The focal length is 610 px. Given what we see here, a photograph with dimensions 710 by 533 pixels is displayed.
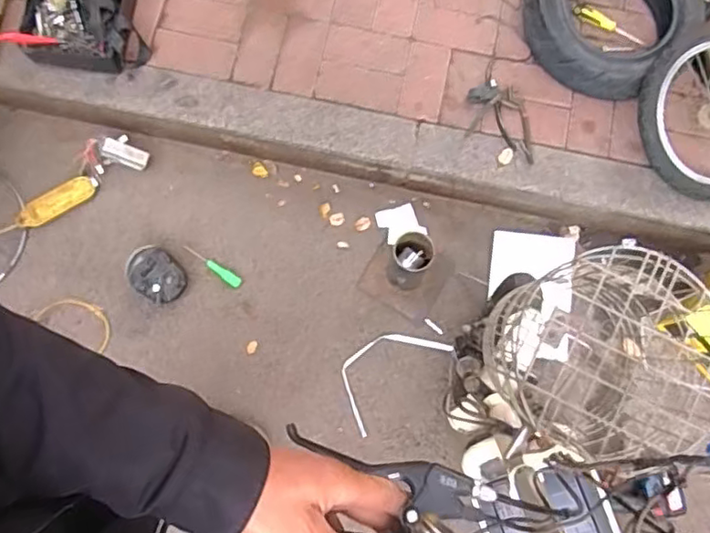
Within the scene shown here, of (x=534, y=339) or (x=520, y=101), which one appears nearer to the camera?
(x=534, y=339)

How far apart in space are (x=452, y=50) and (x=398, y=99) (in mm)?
179

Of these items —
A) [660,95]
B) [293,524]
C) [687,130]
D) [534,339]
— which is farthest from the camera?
[687,130]

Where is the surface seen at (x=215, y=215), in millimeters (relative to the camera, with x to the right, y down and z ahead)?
(-336, -122, 1475)

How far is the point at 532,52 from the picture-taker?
1.401 m

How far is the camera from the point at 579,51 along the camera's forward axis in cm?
135.3

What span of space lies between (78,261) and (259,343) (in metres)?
0.471

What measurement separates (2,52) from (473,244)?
1.153 meters

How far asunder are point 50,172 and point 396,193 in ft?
2.762

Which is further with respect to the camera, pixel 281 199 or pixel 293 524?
pixel 281 199

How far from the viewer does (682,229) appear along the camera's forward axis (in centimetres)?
139.0

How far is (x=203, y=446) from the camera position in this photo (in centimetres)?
36.8

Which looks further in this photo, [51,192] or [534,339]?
[51,192]

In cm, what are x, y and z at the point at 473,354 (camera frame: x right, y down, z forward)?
(22.2, 16.5, 114.5)

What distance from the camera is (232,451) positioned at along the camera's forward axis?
0.379m

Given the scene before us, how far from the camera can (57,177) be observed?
148.4 centimetres

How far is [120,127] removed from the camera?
1.471 metres

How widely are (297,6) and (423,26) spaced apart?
304 mm

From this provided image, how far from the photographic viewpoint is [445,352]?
55.48 inches

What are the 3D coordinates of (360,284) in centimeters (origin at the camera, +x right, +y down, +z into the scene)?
(1.2, 4.2, 145.0)

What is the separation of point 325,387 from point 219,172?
58.4 cm

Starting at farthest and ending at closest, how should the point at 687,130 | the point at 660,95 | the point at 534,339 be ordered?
the point at 687,130 > the point at 660,95 > the point at 534,339

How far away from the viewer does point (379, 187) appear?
1502 mm
